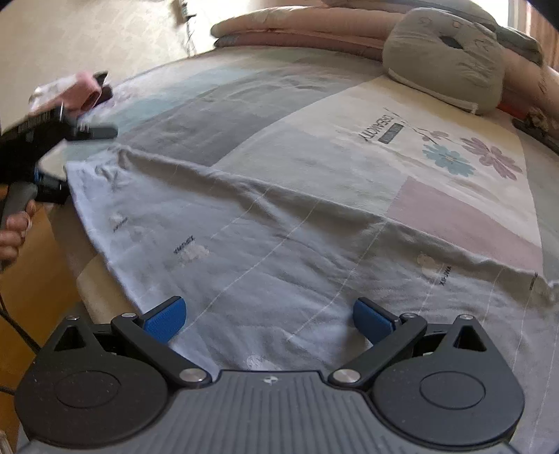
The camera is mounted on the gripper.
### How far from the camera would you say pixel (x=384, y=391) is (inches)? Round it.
2 in.

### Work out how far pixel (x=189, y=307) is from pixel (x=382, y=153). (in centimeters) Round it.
24 cm.

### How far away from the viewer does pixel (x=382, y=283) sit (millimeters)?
150 mm.

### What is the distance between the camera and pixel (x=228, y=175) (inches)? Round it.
9 in.

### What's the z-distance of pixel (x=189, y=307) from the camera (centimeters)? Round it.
15 cm.

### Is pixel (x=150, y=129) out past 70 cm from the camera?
No.

